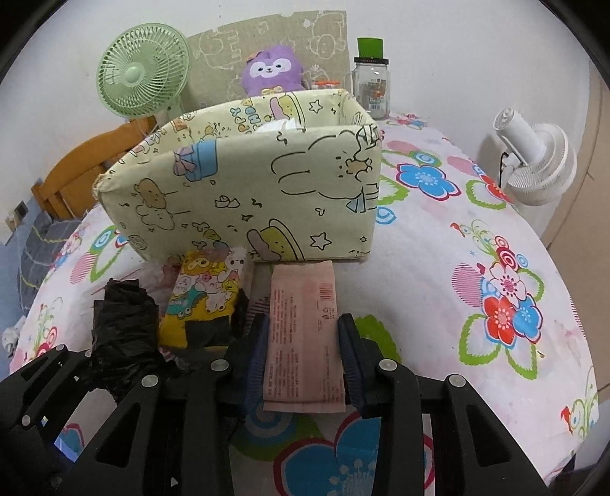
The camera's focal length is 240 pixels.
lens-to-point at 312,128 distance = 0.097 metres
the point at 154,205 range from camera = 0.124 metres
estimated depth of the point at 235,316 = 0.128 metres
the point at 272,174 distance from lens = 0.112 metres
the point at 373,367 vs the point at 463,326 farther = the point at 463,326
